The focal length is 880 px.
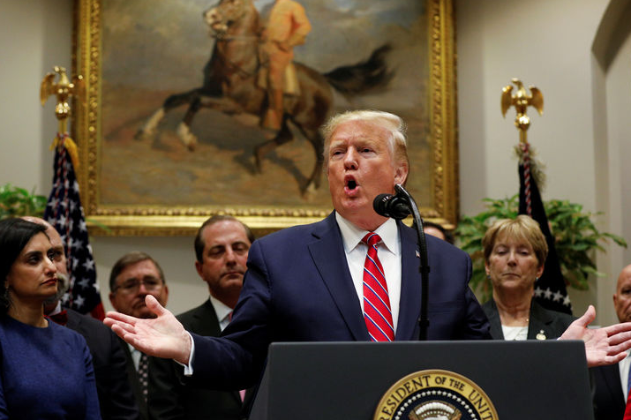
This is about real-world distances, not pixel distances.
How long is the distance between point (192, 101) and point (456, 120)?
2096 mm

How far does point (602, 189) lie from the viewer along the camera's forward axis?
682 cm

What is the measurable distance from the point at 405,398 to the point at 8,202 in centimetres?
463

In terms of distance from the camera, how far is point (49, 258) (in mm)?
3695

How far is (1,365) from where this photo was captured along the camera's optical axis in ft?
10.9

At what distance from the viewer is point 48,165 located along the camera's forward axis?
6.59 m

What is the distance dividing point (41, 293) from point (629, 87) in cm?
513

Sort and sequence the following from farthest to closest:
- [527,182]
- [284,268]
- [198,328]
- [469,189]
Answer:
1. [469,189]
2. [527,182]
3. [198,328]
4. [284,268]

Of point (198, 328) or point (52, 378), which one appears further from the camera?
point (198, 328)

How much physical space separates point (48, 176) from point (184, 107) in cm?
113

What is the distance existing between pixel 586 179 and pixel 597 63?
94 centimetres

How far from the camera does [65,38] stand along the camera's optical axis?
6.78 m

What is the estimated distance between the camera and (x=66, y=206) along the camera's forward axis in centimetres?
574

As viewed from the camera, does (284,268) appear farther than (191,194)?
No

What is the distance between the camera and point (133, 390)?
436 centimetres

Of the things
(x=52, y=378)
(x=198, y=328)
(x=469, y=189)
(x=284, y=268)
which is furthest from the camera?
(x=469, y=189)

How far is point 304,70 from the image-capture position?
692 cm

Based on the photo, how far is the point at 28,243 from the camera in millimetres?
3591

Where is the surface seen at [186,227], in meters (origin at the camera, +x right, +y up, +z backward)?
(-0.95, -0.13, -6.54)

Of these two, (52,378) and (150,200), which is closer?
(52,378)

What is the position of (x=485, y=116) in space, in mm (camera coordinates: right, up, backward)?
(1358, 742, -7031)

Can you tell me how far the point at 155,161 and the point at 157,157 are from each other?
1.2 inches

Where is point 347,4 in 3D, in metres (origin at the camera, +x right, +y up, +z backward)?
(0.25, 1.64, -7.05)
